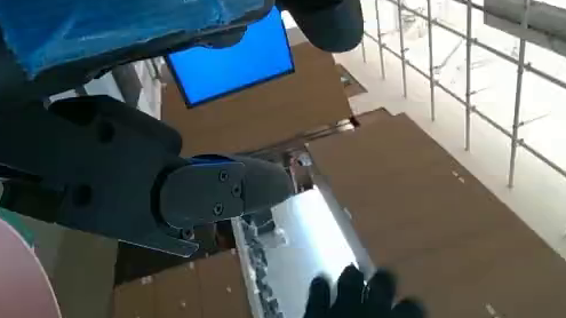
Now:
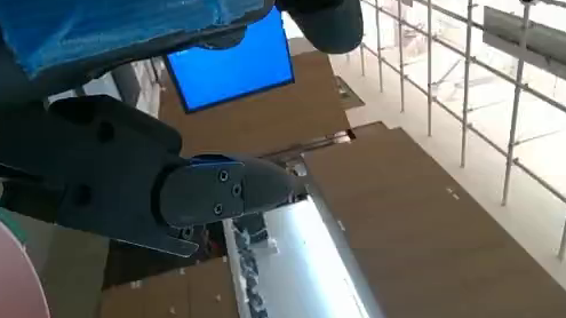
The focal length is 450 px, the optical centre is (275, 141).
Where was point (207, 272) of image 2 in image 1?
[216, 266]
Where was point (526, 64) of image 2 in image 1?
[528, 44]
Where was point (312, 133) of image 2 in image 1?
[315, 122]
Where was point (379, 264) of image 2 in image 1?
[387, 250]
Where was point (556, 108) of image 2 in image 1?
[559, 86]
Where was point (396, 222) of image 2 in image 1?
[402, 208]
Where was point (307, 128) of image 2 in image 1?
[309, 118]
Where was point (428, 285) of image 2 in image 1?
[436, 269]
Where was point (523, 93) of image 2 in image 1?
[525, 73]
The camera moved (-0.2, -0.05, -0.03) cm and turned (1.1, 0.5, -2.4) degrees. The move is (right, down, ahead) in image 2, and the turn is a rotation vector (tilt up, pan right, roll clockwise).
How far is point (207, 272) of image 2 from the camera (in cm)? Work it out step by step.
Match in image 1: (216, 266)
Lens distortion: small
Corrected for the turn = (216, 266) rotated by (-1.1, -0.5, 2.4) degrees = (206, 273)
Parallax in x = 206 − 207 = -1 px, too small to triangulate
Depth by eye ≈ 308.8 cm
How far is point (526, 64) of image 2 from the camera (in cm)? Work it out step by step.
Match in image 1: (528, 44)
Lens distortion: small
Corrected for the turn = (528, 44) rotated by (-1.1, -0.5, 2.4) degrees = (526, 64)
Parallax in x = 526 − 526 = 0 px, too small to triangulate
Depth by eye ≈ 360.5 cm
